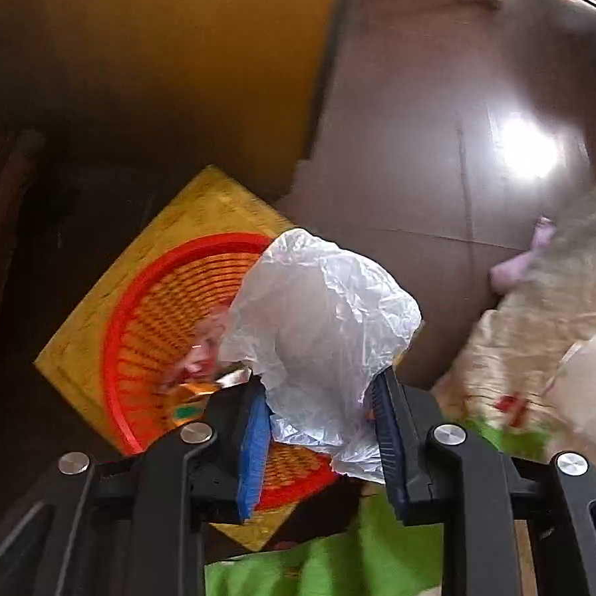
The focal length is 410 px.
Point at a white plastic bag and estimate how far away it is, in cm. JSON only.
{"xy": [316, 318], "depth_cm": 9.8}
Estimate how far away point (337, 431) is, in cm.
10.6
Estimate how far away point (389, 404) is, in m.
0.09
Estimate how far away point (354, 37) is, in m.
0.92
